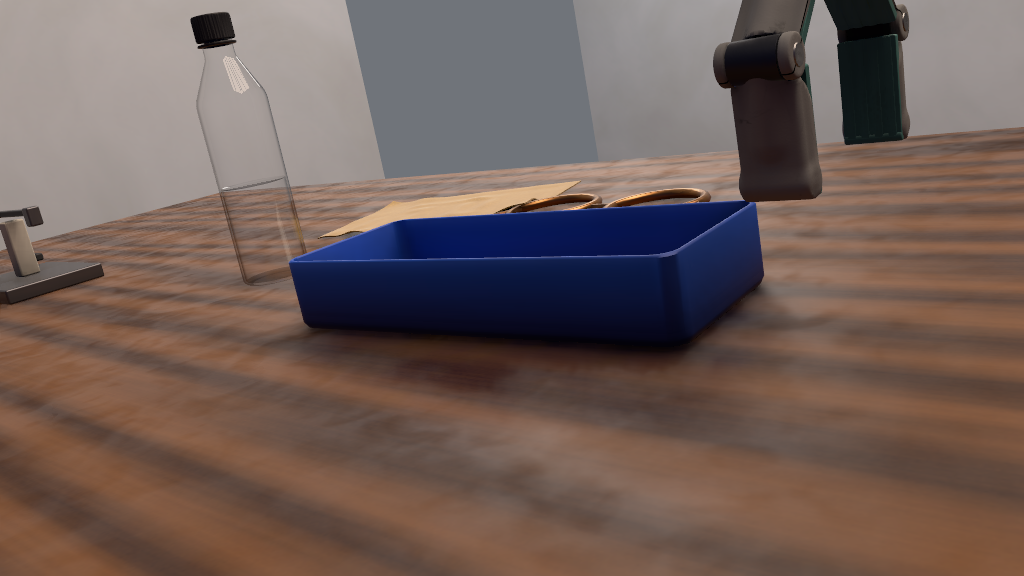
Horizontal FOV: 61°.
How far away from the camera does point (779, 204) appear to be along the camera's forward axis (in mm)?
604

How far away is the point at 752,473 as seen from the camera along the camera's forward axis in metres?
0.26

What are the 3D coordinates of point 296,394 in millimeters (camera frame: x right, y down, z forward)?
(-100, 49, 405)

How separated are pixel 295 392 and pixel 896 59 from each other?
0.30 meters

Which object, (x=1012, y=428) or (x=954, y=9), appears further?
(x=954, y=9)

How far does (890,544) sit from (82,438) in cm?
34.5

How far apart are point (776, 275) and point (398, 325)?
0.20 m

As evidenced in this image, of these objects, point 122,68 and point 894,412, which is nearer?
point 894,412

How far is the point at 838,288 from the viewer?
0.41 metres

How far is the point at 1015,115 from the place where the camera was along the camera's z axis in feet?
7.98

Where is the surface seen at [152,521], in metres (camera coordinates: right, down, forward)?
(-0.124, 0.081, 0.303)

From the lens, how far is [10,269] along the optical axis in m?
1.04

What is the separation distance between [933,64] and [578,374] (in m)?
2.56

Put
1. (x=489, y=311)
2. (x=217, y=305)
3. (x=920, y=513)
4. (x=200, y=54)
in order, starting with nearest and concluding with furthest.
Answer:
(x=920, y=513), (x=489, y=311), (x=217, y=305), (x=200, y=54)

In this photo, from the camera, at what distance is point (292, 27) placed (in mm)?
2130

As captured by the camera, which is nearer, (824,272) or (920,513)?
(920,513)

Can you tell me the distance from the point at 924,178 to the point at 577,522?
45.9 cm

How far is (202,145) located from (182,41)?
228 millimetres

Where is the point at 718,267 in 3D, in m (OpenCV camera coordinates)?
(0.092, -0.009, 0.389)

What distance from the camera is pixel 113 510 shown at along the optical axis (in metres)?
0.32

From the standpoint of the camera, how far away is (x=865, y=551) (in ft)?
0.70

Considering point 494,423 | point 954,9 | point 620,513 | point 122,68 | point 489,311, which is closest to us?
point 620,513

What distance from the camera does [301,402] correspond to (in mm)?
393
